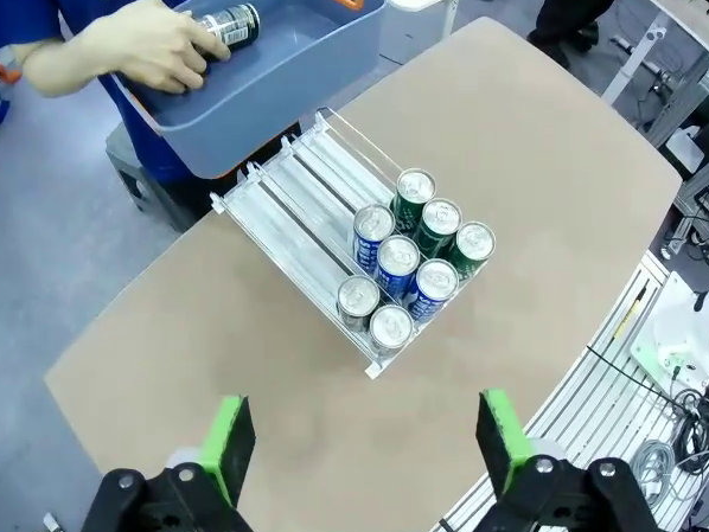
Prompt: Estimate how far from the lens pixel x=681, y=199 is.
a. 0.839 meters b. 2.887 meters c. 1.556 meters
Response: c

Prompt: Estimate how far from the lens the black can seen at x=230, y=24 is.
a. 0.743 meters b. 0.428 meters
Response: b

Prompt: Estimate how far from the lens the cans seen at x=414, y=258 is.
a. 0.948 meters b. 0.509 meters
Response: b

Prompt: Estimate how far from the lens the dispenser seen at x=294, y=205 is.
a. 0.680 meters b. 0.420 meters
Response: a

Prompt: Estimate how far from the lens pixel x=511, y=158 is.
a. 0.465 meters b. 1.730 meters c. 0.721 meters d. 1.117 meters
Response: c

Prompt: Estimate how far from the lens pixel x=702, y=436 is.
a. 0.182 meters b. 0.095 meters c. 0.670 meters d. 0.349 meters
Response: c

